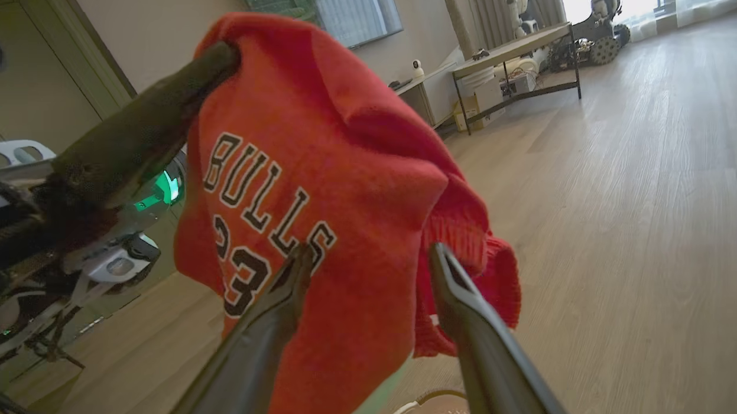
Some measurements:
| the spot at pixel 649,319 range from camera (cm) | 57.4 |
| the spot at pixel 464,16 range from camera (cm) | 287.9 |
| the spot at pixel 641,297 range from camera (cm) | 62.0 |
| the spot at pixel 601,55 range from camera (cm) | 228.2 |
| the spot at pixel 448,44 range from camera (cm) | 273.9 |
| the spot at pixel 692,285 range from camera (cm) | 59.1 |
